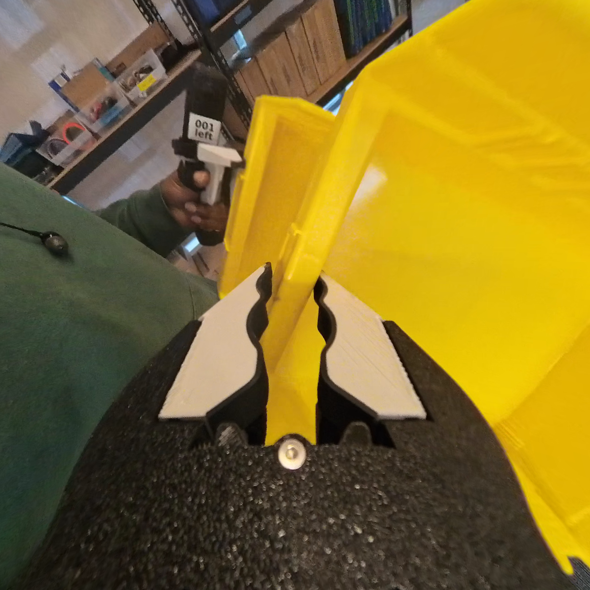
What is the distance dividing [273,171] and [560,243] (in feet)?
0.763

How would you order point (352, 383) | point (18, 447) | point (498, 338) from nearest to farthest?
1. point (352, 383)
2. point (18, 447)
3. point (498, 338)

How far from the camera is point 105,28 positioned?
1.314m

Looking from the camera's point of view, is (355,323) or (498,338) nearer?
(355,323)

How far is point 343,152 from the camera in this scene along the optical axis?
0.333ft

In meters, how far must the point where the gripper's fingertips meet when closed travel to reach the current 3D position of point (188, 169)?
0.215

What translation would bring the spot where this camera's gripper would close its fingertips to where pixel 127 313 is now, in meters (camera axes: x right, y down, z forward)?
(-0.206, 0.038, 0.153)

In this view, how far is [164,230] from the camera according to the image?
0.372m

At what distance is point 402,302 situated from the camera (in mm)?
198

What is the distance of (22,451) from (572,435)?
15.91 inches

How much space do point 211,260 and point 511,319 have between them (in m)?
1.882

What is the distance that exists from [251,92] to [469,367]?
174.4 centimetres

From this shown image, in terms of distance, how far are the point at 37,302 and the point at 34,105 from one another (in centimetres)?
189.5

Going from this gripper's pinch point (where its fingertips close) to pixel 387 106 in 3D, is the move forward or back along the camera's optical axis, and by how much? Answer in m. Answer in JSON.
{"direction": "back", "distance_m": 0.053}

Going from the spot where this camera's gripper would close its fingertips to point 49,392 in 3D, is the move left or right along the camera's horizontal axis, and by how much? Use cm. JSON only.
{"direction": "left", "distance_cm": 21.6}

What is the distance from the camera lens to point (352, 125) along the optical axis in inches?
3.86

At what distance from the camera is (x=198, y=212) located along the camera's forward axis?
0.318m

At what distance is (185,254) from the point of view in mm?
1904

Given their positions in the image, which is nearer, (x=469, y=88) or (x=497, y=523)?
(x=497, y=523)

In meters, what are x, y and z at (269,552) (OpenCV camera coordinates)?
(-0.004, 0.041, 0.040)

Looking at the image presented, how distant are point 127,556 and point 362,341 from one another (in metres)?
0.073

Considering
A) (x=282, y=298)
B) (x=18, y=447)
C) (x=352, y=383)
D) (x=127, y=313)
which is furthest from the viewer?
(x=127, y=313)

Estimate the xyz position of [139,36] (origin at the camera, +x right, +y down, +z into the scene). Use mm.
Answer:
(-818, -1366, 1306)

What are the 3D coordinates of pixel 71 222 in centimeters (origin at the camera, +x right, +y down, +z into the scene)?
(-26.6, -8.6, 29.5)

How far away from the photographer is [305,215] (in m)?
0.115

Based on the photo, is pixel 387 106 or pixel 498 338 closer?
pixel 387 106

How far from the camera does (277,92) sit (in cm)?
146.9
